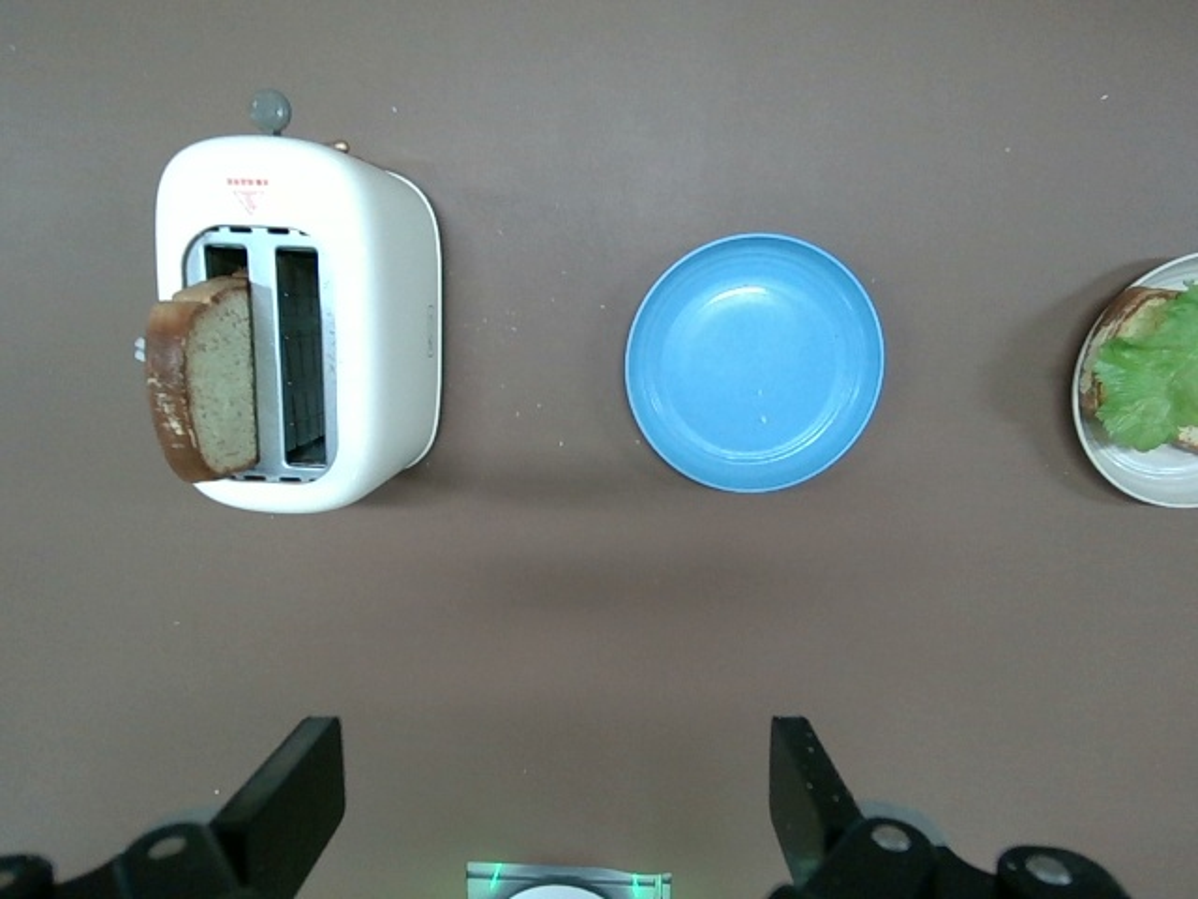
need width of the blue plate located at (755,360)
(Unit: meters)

Approximately 0.198 m

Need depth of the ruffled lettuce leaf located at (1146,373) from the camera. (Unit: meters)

Approximately 0.523 m

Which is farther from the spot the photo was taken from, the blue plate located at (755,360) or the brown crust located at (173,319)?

The blue plate

